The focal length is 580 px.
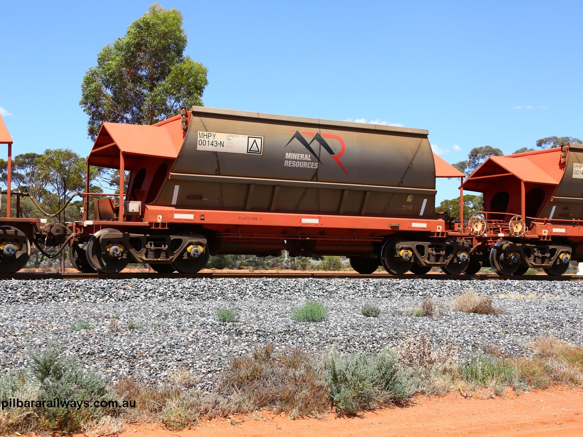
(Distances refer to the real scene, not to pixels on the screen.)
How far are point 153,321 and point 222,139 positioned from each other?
6.22 metres

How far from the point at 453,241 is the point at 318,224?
416 cm

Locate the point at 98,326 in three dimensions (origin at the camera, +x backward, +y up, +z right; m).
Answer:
(-7.72, -1.42, -2.55)

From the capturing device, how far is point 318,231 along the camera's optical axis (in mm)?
14839

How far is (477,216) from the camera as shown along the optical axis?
16.9 m

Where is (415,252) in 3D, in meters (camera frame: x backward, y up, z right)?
(-15.46, -0.91, 3.27)

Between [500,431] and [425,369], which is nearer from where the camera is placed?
[500,431]

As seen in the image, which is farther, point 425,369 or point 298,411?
point 425,369

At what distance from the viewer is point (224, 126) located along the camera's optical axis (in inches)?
531

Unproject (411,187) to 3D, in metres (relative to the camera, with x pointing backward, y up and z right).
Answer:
(-15.65, 0.82, 3.23)

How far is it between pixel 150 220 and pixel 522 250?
1060 cm

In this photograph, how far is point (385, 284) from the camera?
41.7ft

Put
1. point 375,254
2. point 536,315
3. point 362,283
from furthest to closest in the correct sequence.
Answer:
1. point 375,254
2. point 362,283
3. point 536,315

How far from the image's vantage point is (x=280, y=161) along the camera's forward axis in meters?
14.1

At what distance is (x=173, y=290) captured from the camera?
424 inches

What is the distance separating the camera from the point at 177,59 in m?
26.7

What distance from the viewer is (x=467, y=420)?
18.7 ft

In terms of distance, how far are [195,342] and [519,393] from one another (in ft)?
12.5

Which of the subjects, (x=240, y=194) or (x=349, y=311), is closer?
(x=349, y=311)

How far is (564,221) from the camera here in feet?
57.7

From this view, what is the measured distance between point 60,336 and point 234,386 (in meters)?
2.38

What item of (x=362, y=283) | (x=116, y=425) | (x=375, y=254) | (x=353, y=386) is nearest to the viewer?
(x=116, y=425)

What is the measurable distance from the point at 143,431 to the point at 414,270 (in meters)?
12.3
